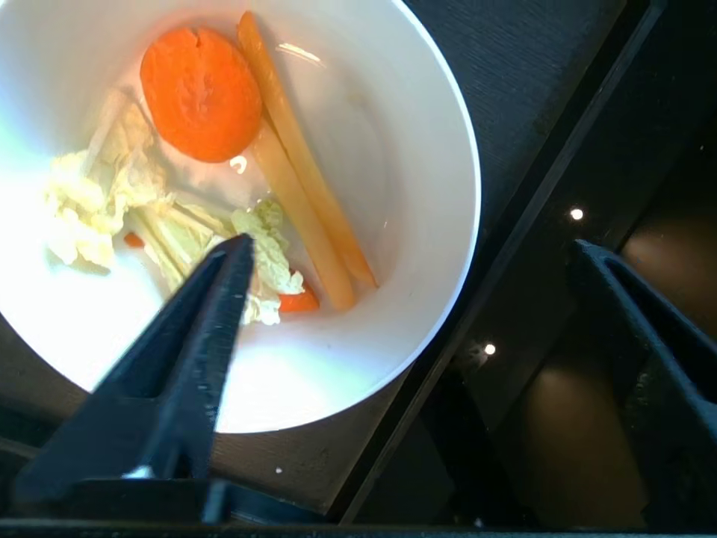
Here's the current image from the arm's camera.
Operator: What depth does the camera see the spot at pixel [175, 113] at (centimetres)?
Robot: Roughly 14 centimetres from the viewpoint.
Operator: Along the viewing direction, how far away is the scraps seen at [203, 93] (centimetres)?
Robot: I'd estimate 14 centimetres.
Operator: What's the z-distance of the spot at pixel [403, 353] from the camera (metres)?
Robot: About 0.13 metres.
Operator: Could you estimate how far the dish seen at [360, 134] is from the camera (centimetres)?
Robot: I'd estimate 15 centimetres.
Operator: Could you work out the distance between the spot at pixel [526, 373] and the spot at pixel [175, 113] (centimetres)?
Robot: I'd say 15 centimetres.
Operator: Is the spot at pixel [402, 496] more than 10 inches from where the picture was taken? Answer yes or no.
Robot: no
